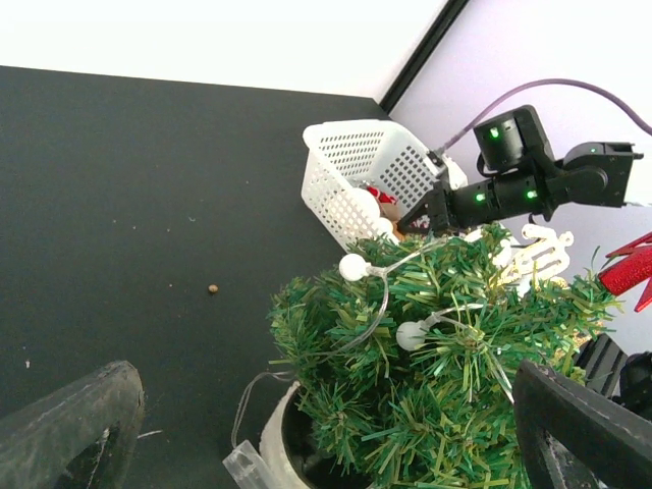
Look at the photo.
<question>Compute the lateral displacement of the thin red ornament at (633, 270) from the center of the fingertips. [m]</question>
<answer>right 0.12 m</answer>
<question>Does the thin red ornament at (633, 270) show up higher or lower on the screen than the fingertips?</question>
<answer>higher</answer>
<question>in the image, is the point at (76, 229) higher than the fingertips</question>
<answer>yes</answer>
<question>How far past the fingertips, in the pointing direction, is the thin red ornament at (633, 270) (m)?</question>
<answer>about 0.07 m</answer>
